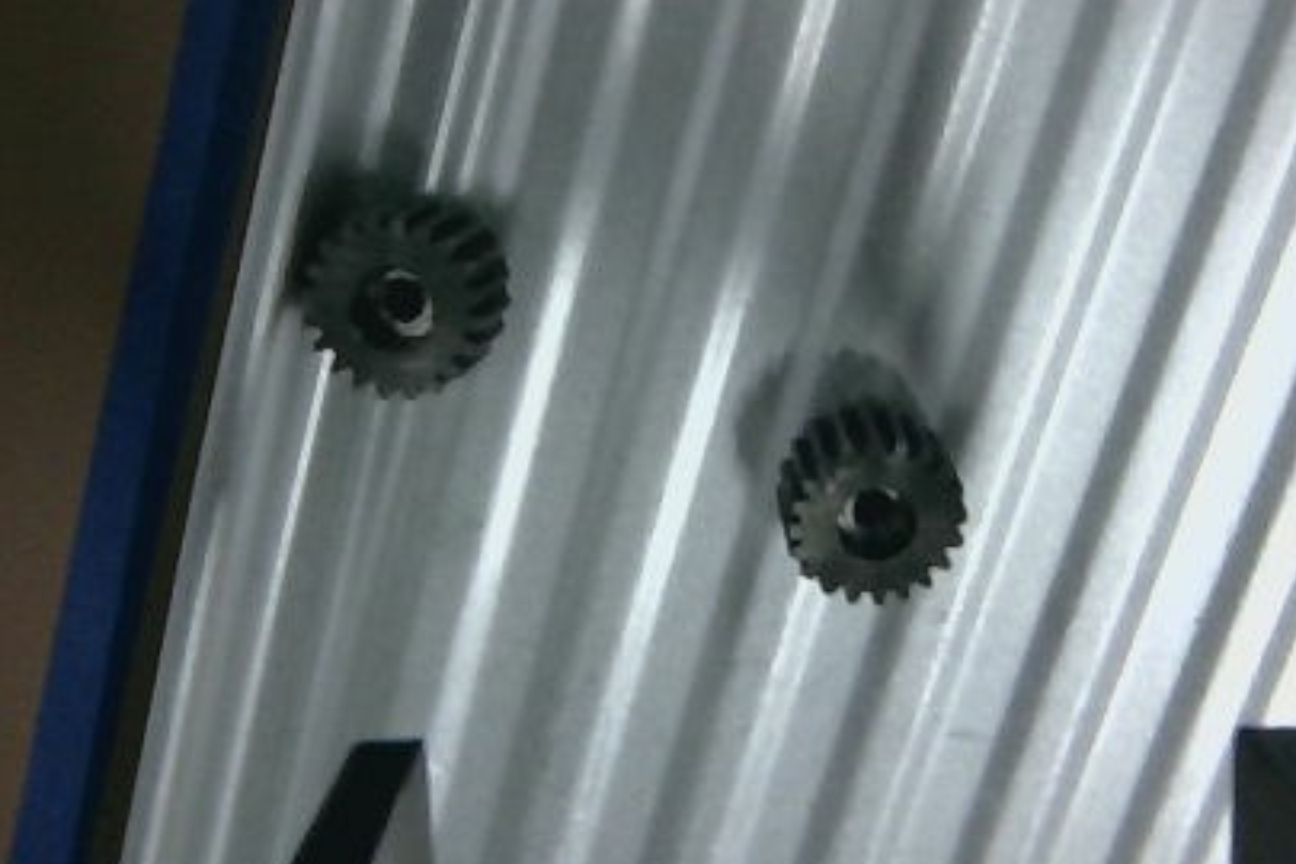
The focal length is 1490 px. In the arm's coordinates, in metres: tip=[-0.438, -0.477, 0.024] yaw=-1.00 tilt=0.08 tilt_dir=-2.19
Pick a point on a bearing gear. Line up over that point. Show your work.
Bearing gear: pixel (868, 484)
Going straight down, the gripper lands at: (800, 658)
Error right in the picture ≈ 0.007 m
Error up in the picture ≈ 0.028 m
Picture right, in the arm's axes = (cos(yaw), sin(yaw)) = (cos(-1.00), sin(-1.00)) = (0.540, -0.841)
Picture up, in the arm's axes = (-sin(yaw), cos(yaw)) = (0.841, 0.540)
Move = error right · picture right + error up · picture up = 0.007 · (0.540, -0.841) + 0.028 · (0.841, 0.540) = (0.027, 0.009) m
Goal = tip + move = (-0.438, -0.477) + (0.027, 0.009) = (-0.411, -0.468) m
Distance to move = √(0.027² + 0.009²) = 0.028 m
Lined up before moving (within 0.02 m)? 0.028 ≥ 0.02, so no
